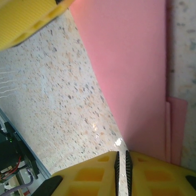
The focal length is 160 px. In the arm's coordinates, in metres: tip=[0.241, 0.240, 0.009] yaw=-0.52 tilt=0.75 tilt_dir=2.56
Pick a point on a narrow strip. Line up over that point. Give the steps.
Narrow strip: at (177, 122)
Going straight down, the gripper lands at: (128, 154)
Gap right in the picture ≈ 0.026 m
Gap up in the picture ≈ 0.035 m
Picture right, in the arm's axes = (cos(yaw), sin(yaw)) = (cos(-0.52), sin(-0.52)) = (0.868, -0.497)
Picture up, in the arm's axes = (-sin(yaw), cos(yaw)) = (0.497, 0.868)
Move = gap right × picture right + gap up × picture up = 0.026 × (0.868, -0.497) + 0.035 × (0.497, 0.868) = (0.040, 0.017) m
Goal = tip + move = (0.241, 0.240) + (0.040, 0.017) = (0.281, 0.257) m
Length of the move = √(0.040² + 0.017²) = 0.043 m
Lined up before moving (within 0.02 m)? 0.043 ≥ 0.02, so no
